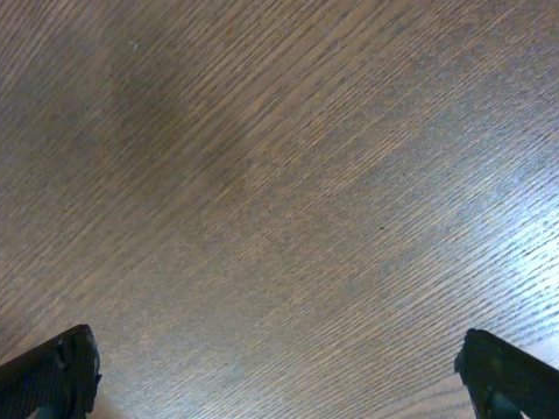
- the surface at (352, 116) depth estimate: 17 centimetres
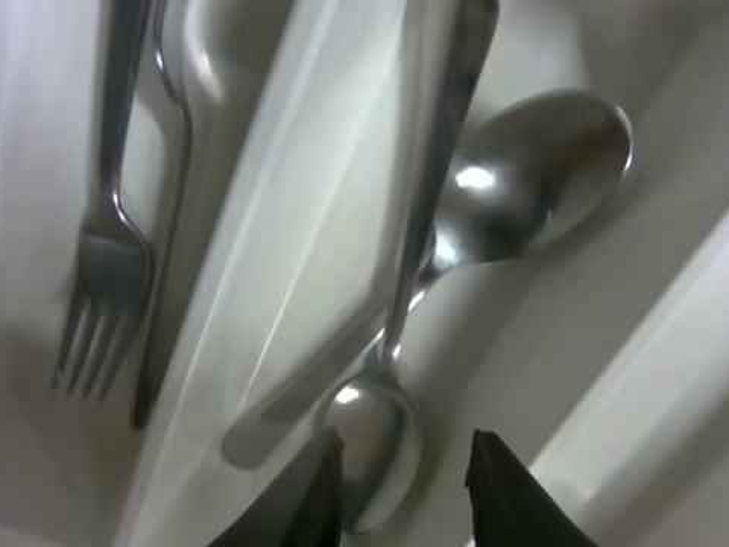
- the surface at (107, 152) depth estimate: 17 centimetres
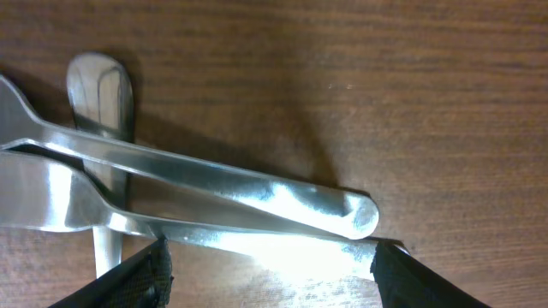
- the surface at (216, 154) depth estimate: 10 centimetres
